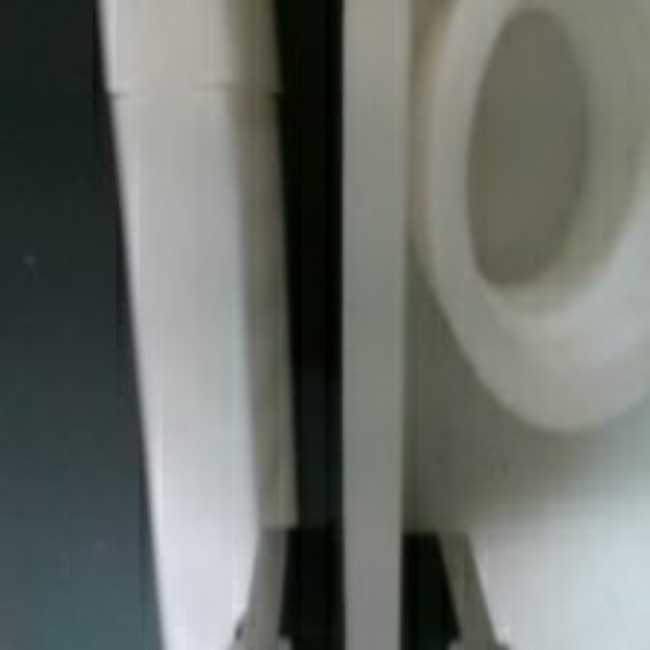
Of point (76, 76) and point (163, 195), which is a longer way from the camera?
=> point (76, 76)
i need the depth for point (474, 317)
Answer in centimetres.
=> 7.4cm
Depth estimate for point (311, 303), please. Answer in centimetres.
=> 8.8cm
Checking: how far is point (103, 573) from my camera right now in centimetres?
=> 12.4cm
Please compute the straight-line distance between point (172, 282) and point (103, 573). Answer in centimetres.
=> 7.2cm
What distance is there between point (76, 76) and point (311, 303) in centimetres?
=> 6.5cm
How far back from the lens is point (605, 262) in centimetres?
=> 7.5cm
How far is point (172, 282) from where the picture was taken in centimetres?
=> 7.7cm
